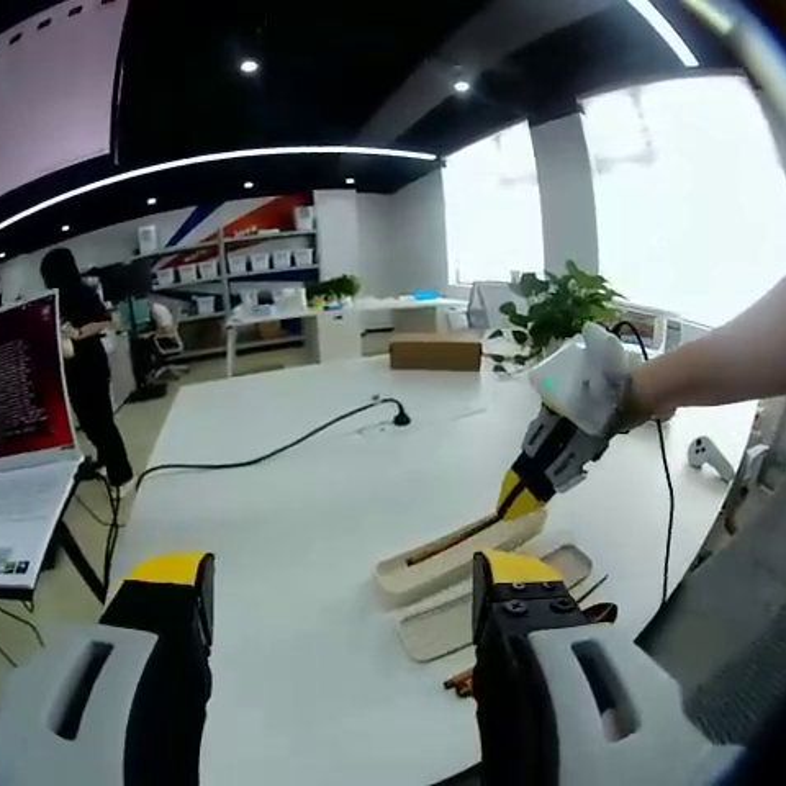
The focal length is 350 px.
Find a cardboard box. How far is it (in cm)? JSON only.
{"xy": [413, 351], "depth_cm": 110.6}
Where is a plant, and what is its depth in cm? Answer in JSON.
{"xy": [573, 298], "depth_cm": 91.7}
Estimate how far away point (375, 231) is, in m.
6.01
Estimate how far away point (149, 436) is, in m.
2.78
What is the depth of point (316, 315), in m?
3.17
